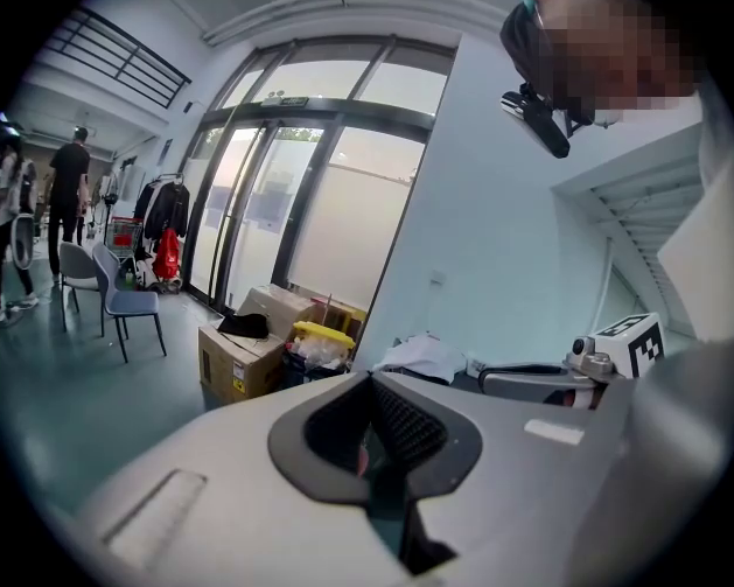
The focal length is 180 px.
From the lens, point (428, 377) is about 57 centimetres away.
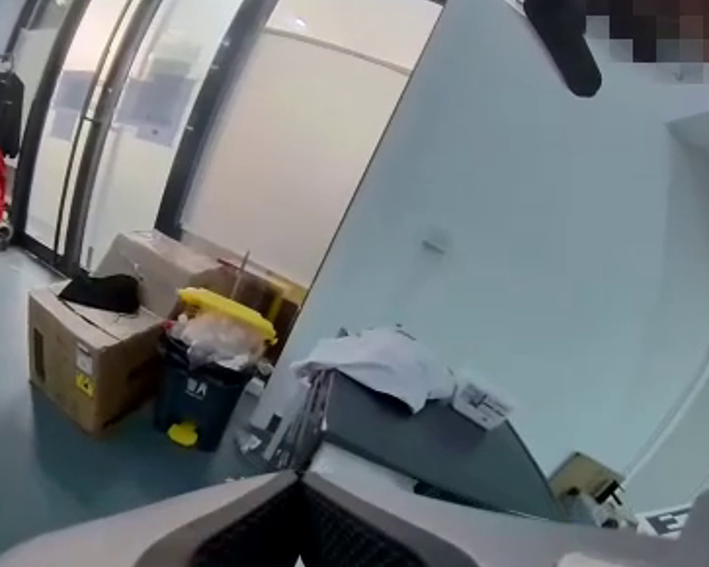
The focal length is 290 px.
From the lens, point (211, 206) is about 151 centimetres away.
